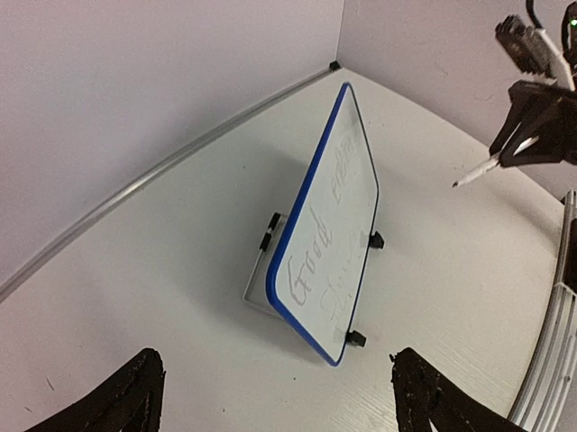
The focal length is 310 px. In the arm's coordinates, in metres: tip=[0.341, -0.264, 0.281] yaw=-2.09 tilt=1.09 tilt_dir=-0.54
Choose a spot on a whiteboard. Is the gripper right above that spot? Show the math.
Whiteboard: at (315, 272)
Going straight down, the gripper lands at: (273, 396)
Error right in the picture ≈ 0.034 m
Error up in the picture ≈ 0.096 m
Picture right, in the arm's axes = (cos(yaw), sin(yaw)) = (cos(-2.09), sin(-2.09)) = (-0.496, -0.868)
Picture up, in the arm's axes = (-sin(yaw), cos(yaw)) = (0.868, -0.496)
Move = error right × picture right + error up × picture up = 0.034 × (-0.496, -0.868) + 0.096 × (0.868, -0.496) = (0.066, -0.077) m
New position = tip + move = (0.341, -0.264) + (0.066, -0.077) = (0.407, -0.341) m
Distance to move = √(0.066² + (-0.077)²) = 0.101 m
Lined up (within 0.02 m)? 0.101 ≥ 0.02, so no
